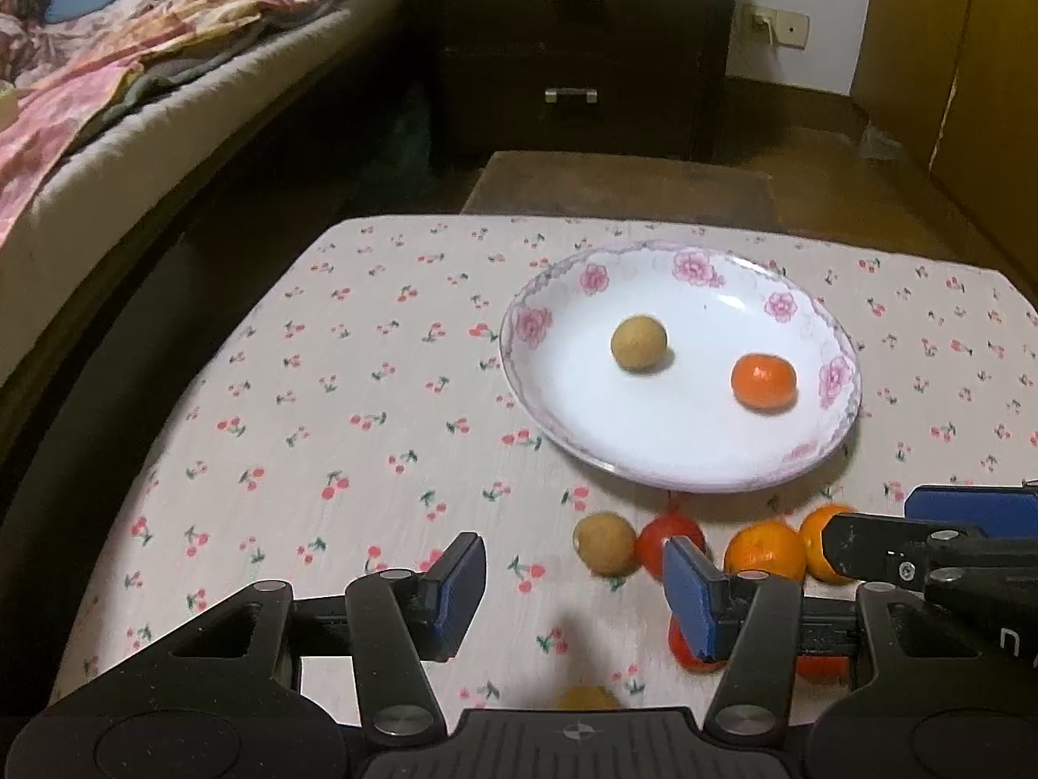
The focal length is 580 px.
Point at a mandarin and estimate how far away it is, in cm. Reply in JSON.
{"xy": [764, 382], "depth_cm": 28.5}
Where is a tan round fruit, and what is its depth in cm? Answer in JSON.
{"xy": [639, 345], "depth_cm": 30.0}
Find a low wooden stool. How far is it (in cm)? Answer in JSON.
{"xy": [619, 186], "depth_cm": 50.6}
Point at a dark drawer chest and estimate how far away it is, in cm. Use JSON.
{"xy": [580, 30], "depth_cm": 85.9}
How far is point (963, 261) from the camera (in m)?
0.916
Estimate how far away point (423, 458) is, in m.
0.279
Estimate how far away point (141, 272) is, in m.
0.294
